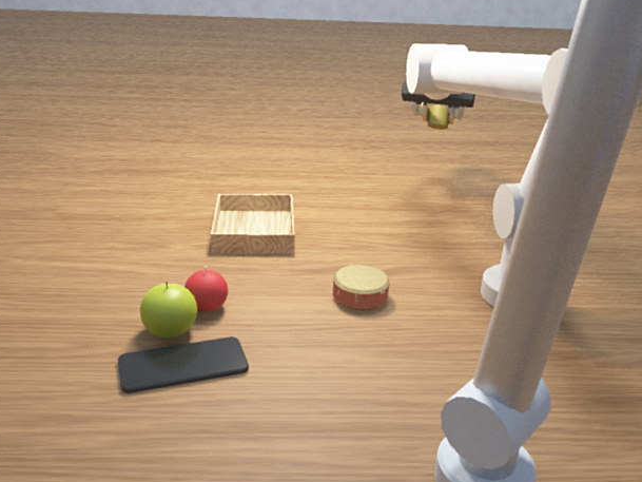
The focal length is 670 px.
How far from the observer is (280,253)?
44.98 inches

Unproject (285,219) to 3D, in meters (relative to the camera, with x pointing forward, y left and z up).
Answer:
(1.262, 0.067, 0.040)

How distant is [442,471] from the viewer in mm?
671

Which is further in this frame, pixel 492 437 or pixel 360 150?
pixel 360 150

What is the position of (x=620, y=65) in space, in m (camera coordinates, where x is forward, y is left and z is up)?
(0.459, -0.205, 0.120)

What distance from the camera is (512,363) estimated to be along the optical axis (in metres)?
0.59

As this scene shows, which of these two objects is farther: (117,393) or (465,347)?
(465,347)

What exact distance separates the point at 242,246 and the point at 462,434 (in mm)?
587

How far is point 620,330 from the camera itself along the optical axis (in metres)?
0.97

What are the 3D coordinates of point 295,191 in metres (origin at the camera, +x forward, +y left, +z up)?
(1.399, 0.053, 0.103)

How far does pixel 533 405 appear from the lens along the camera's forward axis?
635 mm

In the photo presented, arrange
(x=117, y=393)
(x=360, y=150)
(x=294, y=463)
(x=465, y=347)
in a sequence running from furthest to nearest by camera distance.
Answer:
(x=360, y=150) → (x=465, y=347) → (x=117, y=393) → (x=294, y=463)

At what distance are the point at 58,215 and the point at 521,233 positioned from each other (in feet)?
3.13

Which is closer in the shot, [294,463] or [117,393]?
[294,463]

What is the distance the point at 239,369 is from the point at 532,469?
0.36m

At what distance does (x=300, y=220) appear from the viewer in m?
1.27

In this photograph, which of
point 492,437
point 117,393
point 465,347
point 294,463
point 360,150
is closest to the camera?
point 492,437

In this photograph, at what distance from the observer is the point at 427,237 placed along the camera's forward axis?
1224mm

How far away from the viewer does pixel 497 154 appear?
166.8 centimetres

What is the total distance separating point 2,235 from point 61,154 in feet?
1.40

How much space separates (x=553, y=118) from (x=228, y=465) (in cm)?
47.4

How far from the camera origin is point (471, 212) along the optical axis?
133.6cm

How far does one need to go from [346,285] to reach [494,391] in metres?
0.40
